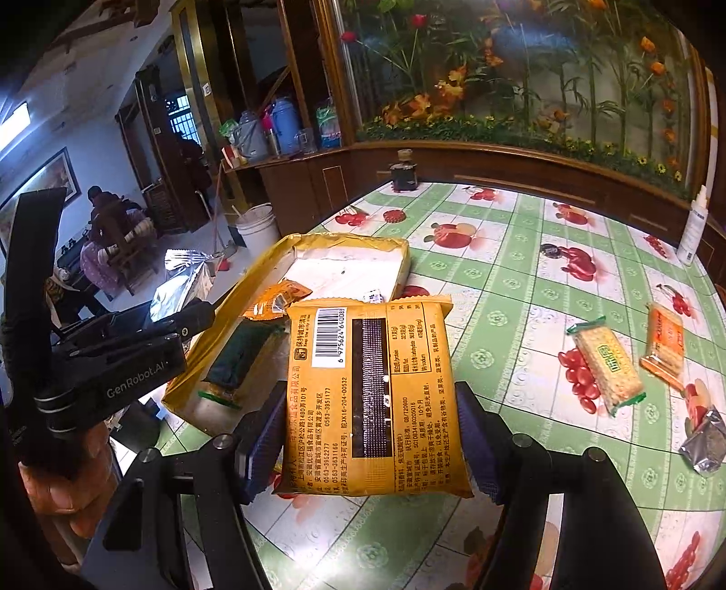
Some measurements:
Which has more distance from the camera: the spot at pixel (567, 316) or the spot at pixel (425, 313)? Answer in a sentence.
Of the spot at pixel (425, 313) and the spot at pixel (567, 316), the camera is farther from the spot at pixel (567, 316).

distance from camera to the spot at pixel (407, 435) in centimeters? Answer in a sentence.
The z-distance from the camera to the spot at pixel (407, 435) is 9.5 centimeters.

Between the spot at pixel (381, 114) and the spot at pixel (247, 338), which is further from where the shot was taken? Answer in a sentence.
Of the spot at pixel (247, 338) and the spot at pixel (381, 114), the one farther from the camera is the spot at pixel (381, 114).

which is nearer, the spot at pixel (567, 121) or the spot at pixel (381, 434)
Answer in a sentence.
Looking at the spot at pixel (567, 121) and the spot at pixel (381, 434), what sits nearer the lens is the spot at pixel (381, 434).

